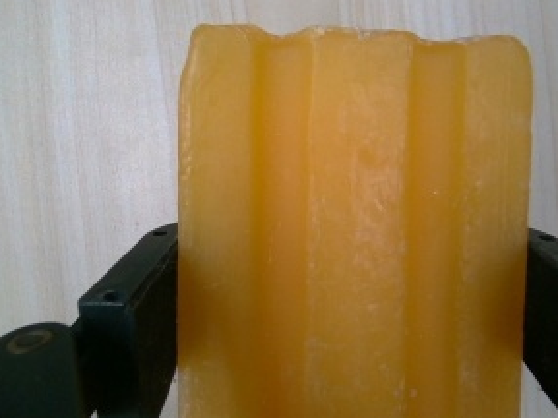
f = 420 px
(1) How far away does the ribbed yellow-orange block at (355, 235) sit from the point where this was shot? In mm, please.
Solution: 75 mm
